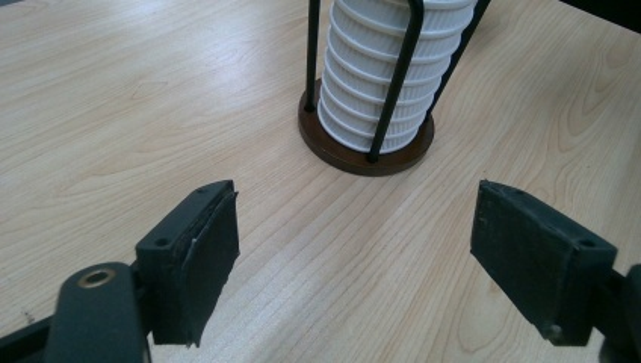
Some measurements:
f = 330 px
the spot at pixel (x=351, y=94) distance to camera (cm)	20.0
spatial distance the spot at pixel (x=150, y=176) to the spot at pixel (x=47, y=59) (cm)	15.8
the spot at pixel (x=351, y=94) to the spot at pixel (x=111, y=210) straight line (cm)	16.1
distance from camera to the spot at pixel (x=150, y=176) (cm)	21.2
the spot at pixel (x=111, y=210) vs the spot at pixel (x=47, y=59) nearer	spot at pixel (x=111, y=210)
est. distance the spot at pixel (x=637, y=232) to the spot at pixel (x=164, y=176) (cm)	32.9
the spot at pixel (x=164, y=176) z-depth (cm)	21.3
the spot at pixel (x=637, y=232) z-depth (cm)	23.0
